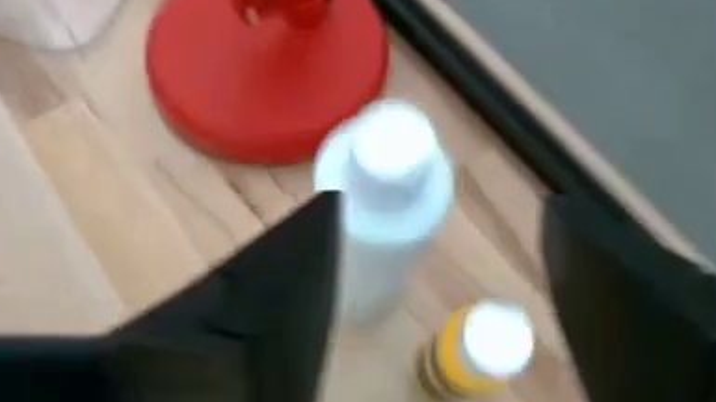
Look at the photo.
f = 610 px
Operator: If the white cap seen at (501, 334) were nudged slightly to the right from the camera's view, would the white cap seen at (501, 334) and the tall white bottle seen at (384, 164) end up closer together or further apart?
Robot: further apart
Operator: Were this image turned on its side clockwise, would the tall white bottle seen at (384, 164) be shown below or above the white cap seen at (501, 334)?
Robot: above
